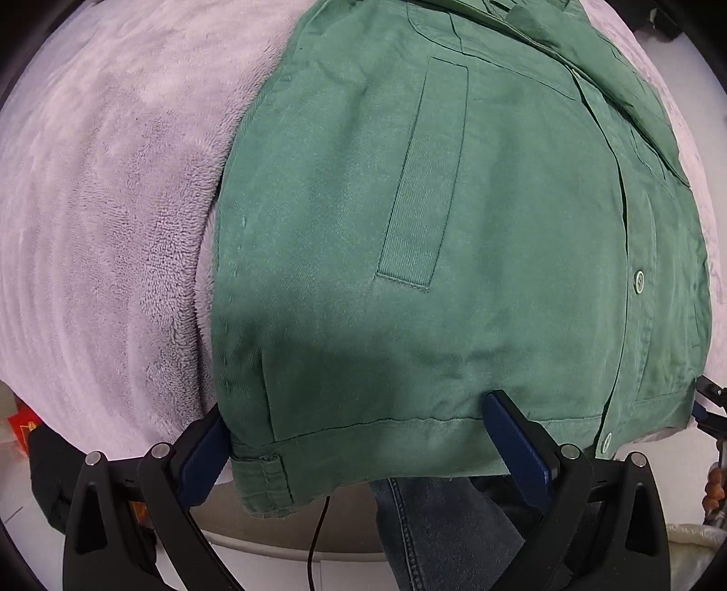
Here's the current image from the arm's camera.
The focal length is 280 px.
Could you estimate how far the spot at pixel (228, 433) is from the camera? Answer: Around 8.5 cm.
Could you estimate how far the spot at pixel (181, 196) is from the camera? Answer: Around 8.0 cm.
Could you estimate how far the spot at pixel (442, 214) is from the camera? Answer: Around 9.6 cm.
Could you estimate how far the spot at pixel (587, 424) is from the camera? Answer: Around 11.9 cm.
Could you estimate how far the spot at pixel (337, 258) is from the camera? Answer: Around 8.9 cm.
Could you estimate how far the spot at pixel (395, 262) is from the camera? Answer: Around 9.3 cm.
